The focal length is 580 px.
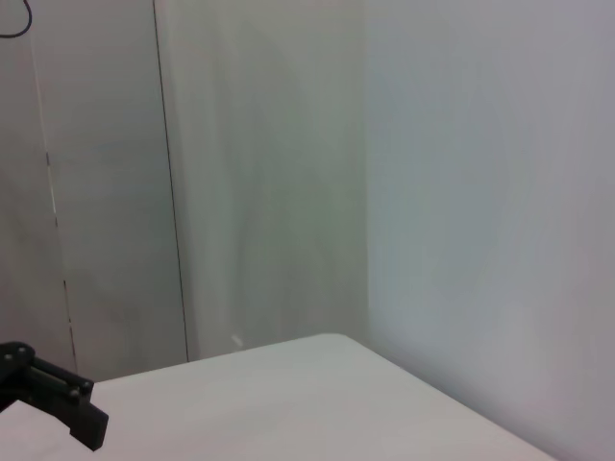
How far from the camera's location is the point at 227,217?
117.7 cm

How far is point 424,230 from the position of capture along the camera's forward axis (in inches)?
24.87

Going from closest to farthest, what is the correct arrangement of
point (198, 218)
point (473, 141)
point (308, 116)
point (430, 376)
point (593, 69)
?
point (593, 69), point (473, 141), point (430, 376), point (308, 116), point (198, 218)

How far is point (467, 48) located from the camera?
53.4cm

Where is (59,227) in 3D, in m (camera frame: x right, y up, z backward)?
(-0.620, 0.012, -1.427)

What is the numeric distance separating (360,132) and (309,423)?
1.155 feet

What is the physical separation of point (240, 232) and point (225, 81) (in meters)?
0.287

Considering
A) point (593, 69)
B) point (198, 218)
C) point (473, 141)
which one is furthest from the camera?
point (198, 218)

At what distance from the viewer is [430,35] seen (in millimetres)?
577

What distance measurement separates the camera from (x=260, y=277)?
106.6 centimetres

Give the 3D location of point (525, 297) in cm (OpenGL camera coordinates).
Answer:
(18.7, -5.8, -52.0)

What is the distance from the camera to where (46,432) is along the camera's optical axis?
58.1 centimetres

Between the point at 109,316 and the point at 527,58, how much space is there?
127.2 cm

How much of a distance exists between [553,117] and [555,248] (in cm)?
10.5

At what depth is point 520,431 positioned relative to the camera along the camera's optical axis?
0.554 metres

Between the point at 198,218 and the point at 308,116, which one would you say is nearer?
the point at 308,116

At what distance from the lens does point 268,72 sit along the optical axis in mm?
936

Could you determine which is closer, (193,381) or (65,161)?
(193,381)

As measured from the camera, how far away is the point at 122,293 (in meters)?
1.487

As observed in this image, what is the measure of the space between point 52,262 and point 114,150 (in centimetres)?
31.3

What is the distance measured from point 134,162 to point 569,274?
1.210m

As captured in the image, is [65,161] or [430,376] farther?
[65,161]

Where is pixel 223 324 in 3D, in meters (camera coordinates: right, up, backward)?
(-0.200, -0.204, -1.284)
